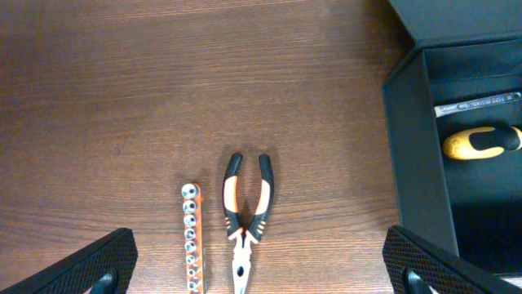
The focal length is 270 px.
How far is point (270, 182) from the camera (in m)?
0.275
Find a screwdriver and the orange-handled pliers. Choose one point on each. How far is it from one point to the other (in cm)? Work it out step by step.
Screwdriver: at (479, 143), depth ≈ 24.9 cm
Orange-handled pliers: at (245, 236), depth ≈ 27.3 cm
Difference in the image plane ≈ 24.3 cm
Depth difference = 27.3 - 24.9 = 2.4 cm
Straight-line distance = sqrt(difference in the image plane^2 + depth difference^2) = sqrt(24.3^2 + 2.4^2) = 24.4 cm
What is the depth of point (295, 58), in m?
0.314
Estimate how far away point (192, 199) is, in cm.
28.1
